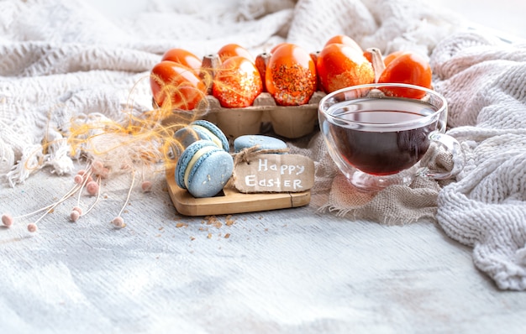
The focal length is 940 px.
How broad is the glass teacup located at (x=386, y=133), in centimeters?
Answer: 11 cm
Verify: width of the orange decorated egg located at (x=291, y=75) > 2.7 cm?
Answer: yes
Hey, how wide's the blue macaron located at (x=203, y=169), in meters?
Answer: 0.05 m
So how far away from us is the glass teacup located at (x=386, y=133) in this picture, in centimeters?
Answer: 69 cm
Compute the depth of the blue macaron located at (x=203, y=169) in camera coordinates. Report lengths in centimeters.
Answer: 71 cm
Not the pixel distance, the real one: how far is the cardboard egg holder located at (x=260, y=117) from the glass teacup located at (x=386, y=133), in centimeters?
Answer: 17 cm
